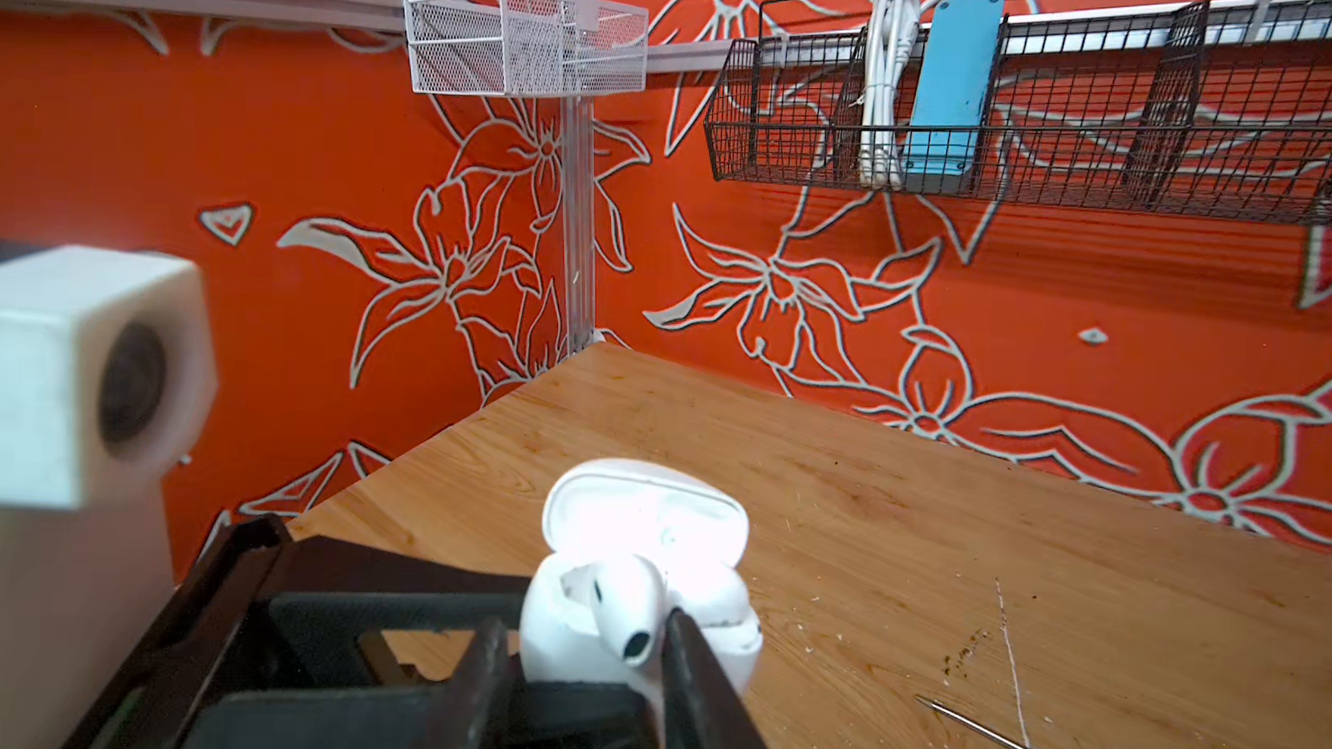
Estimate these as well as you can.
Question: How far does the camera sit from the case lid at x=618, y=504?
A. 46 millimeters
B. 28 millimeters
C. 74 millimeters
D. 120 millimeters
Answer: D

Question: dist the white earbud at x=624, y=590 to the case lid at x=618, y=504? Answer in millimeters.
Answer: 22 millimeters

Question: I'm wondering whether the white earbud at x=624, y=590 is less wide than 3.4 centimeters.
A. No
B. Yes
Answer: B

